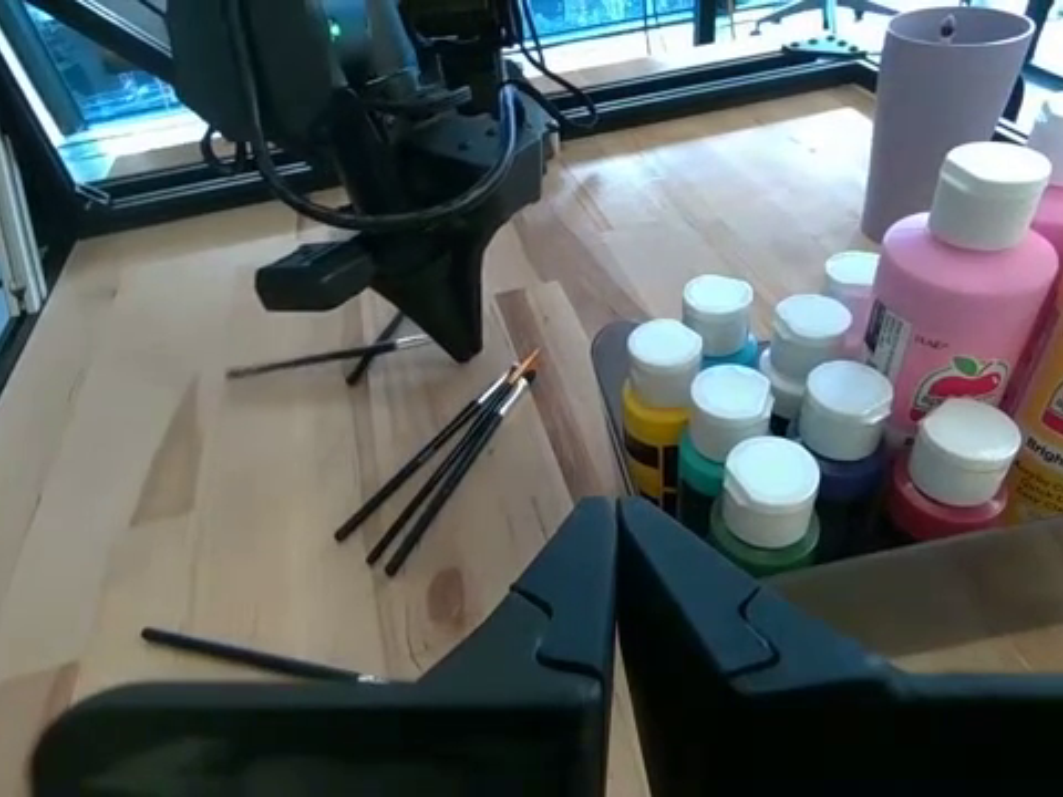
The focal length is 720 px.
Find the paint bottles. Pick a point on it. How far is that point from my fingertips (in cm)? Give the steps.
Where the fingertips would meet: at (623, 521), depth ≈ 10.9 cm
Paint bottles: at (962, 244), depth ≈ 21.4 cm
Forward = object depth - fingertip depth = 21.4 - 10.9 = 10.5 cm
Right of the fingertips ≈ 11.2 cm
Down from the fingertips ≈ -6.5 cm
Distance = √(forward² + right² + down²) = √(10.5² + 11.2² + (-6.5)²) = 16.7 cm
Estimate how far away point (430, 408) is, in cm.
40.2
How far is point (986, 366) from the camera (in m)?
0.23
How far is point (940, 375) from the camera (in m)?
0.23
